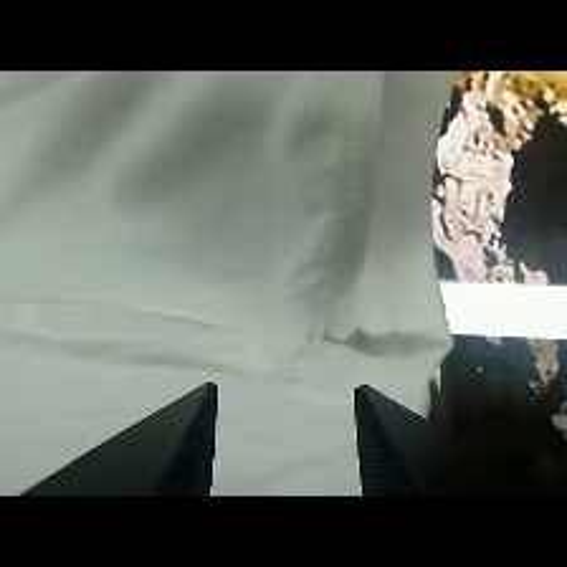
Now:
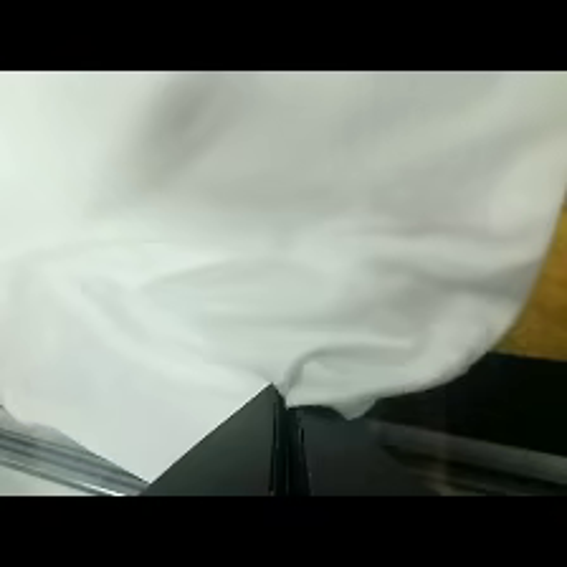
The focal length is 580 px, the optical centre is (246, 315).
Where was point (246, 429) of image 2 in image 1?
on the gripper
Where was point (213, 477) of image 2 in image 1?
on the gripper
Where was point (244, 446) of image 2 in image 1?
on the gripper
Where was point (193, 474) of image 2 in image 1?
on the gripper
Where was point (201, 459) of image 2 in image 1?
on the gripper
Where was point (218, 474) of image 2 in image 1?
on the gripper
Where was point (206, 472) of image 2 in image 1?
on the gripper
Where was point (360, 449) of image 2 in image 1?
on the gripper
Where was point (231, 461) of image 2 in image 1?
on the gripper
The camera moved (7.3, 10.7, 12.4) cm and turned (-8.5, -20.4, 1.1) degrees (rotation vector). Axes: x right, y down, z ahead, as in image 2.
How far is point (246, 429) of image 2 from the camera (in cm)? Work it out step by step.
Same point in image 1: it moves with the camera, so can't triangulate
Depth by eye ≈ 13.1 cm
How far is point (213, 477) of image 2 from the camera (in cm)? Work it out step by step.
Same point in image 1: it moves with the camera, so can't triangulate
Depth by eye ≈ 10.7 cm
